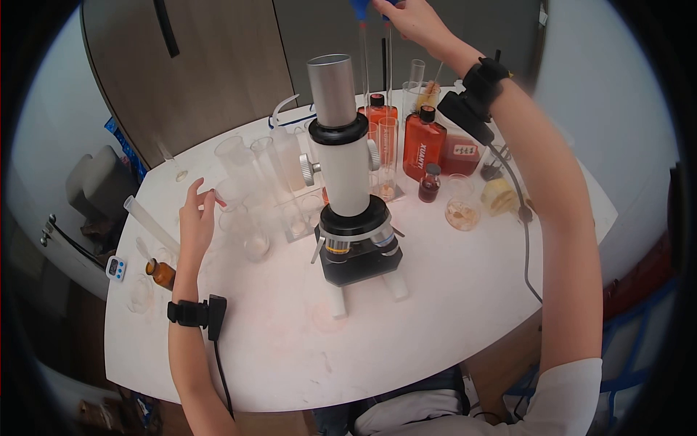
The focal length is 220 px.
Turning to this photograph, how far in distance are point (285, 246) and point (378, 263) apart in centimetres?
18.7

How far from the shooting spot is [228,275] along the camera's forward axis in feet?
1.126

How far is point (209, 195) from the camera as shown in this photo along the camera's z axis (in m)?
0.293

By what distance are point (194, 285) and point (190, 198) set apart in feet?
0.413

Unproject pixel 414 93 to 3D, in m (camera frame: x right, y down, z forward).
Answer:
(0.156, -0.286, 0.432)

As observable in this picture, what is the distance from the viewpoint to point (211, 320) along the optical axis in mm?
259

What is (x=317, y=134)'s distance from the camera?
0.428 feet

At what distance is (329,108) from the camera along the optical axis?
0.387 feet

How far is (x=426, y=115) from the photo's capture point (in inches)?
12.40

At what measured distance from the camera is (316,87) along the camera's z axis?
10.9 cm

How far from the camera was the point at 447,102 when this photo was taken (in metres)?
0.200

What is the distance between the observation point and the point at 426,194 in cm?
38.5

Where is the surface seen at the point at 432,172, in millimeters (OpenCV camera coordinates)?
(144, -78, 348)

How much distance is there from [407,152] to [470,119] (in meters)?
0.207

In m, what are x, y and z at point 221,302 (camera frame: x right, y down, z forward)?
(-0.185, 0.123, 0.279)

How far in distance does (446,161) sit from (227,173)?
0.425 m
